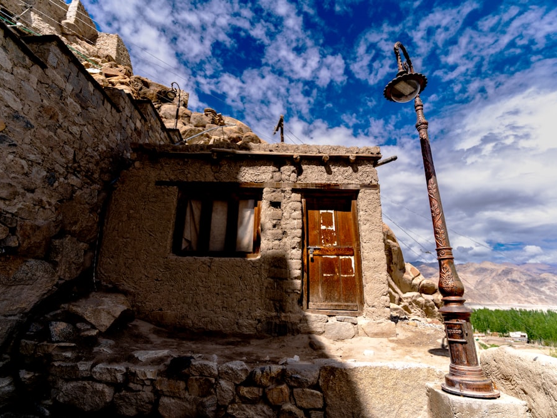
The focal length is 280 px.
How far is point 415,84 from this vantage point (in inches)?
154

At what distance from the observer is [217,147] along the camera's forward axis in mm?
5375

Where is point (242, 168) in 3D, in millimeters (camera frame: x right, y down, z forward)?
(-731, -796, 5446)

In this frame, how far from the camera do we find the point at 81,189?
453 centimetres

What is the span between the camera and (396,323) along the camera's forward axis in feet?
16.2

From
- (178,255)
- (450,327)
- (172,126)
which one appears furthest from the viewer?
(172,126)

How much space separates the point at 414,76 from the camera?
3841 millimetres

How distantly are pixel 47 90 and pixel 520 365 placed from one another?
6.67 metres

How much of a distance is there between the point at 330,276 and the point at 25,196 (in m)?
4.85

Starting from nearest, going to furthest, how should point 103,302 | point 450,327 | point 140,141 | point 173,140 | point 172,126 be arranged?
1. point 450,327
2. point 103,302
3. point 140,141
4. point 173,140
5. point 172,126

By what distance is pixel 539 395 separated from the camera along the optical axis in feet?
8.11

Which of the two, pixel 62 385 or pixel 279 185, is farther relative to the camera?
pixel 279 185

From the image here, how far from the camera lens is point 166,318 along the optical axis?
4623 mm

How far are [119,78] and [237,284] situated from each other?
1581 cm

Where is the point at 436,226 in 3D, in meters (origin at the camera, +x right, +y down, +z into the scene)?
(1.97, 0.22, 3.55)

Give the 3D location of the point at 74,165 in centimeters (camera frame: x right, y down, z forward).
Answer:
(-337, -71, 441)

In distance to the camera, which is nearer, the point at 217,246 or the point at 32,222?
the point at 32,222

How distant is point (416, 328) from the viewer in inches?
190

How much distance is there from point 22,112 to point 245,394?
4641 millimetres

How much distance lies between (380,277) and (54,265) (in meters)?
5.21

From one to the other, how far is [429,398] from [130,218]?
17.2 ft

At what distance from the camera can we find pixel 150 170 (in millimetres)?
5320

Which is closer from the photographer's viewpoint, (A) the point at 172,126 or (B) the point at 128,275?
(B) the point at 128,275
